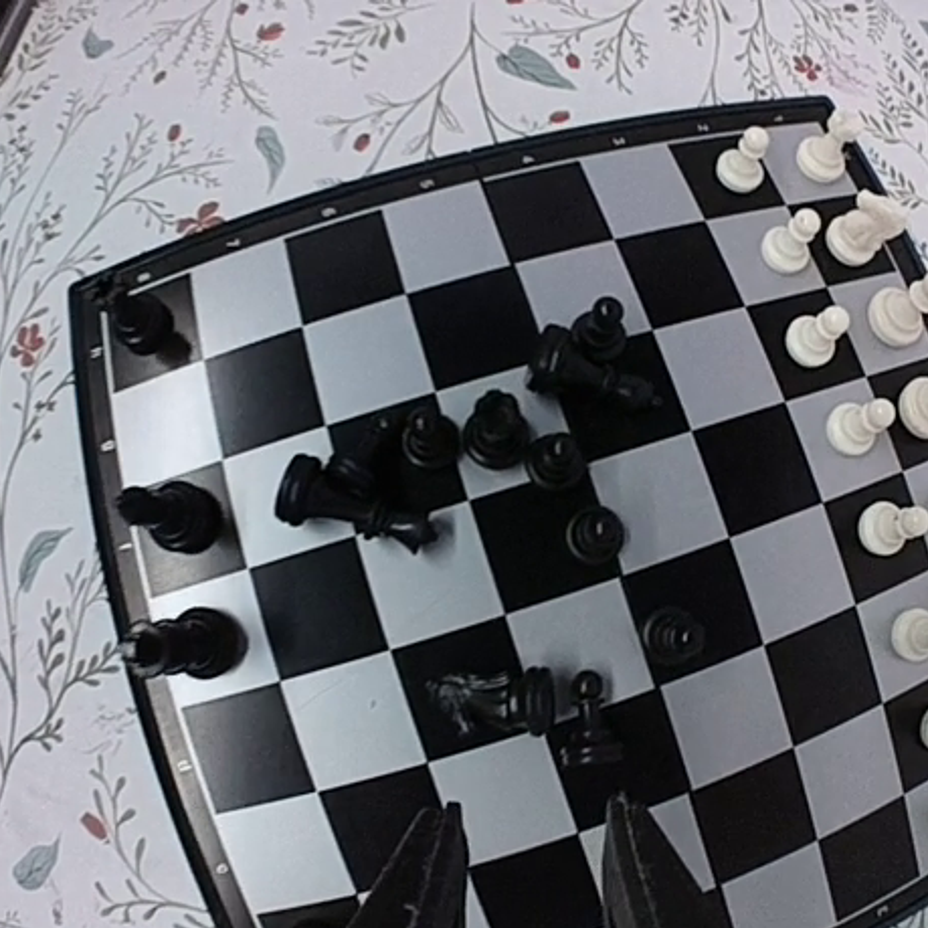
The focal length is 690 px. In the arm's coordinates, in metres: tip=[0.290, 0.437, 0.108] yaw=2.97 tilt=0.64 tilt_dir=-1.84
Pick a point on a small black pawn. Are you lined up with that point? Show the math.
Small black pawn: pixel (199, 645)
Going straight down, the gripper lands at: (510, 741)
Gap right in the picture ≈ -0.079 m
Gap up in the picture ≈ 0.025 m
Picture right, in the arm's axes = (cos(yaw), sin(yaw)) = (cos(2.97), sin(2.97)) = (-0.985, 0.171)
Picture up, in the arm's axes = (-sin(yaw), cos(yaw)) = (-0.171, -0.985)
Move = gap right × picture right + gap up × picture up = -0.079 × (-0.985, 0.171) + 0.025 × (-0.171, -0.985) = (0.074, -0.038) m
New position = tip + move = (0.290, 0.437) + (0.074, -0.038) = (0.364, 0.399) m
Distance to move = √(0.074² + (-0.038)²) = 0.083 m
Lined up (within 0.02 m)? 0.083 ≥ 0.02, so no
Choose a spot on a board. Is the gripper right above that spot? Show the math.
Board: pixel (395, 292)
Going straight down, the gripper lands at: (510, 741)
Gap right in the picture ≈ -0.031 m
Gap up in the picture ≈ 0.125 m
Picture right, in the arm's axes = (cos(yaw), sin(yaw)) = (cos(2.97), sin(2.97)) = (-0.985, 0.171)
Picture up, in the arm's axes = (-sin(yaw), cos(yaw)) = (-0.171, -0.985)
Move = gap right × picture right + gap up × picture up = -0.031 × (-0.985, 0.171) + 0.125 × (-0.171, -0.985) = (0.009, -0.128) m
New position = tip + move = (0.290, 0.437) + (0.009, -0.128) = (0.299, 0.309) m
Distance to move = √(0.009² + (-0.128)²) = 0.128 m
Lined up (within 0.02 m)? 0.128 ≥ 0.02, so no
